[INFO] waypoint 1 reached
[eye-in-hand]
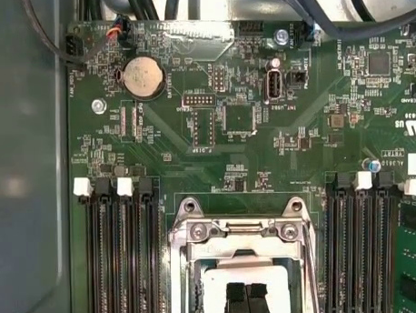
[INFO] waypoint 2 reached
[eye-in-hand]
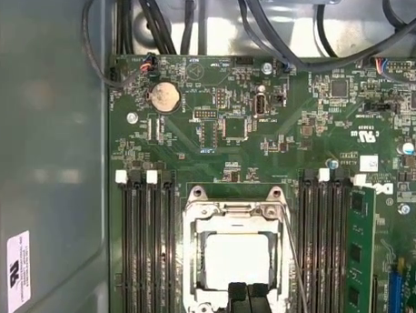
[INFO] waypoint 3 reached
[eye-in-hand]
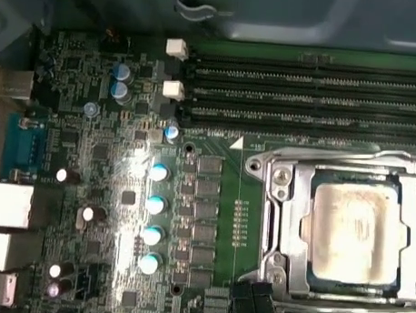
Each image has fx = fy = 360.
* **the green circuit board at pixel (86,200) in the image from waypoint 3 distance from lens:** 0.174 metres
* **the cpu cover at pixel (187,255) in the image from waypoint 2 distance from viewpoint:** 0.255 metres
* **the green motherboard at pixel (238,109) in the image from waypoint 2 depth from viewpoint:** 0.254 metres
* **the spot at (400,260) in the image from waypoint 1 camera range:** 0.174 metres
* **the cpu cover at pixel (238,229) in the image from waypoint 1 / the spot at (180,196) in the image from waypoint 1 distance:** 0.035 metres
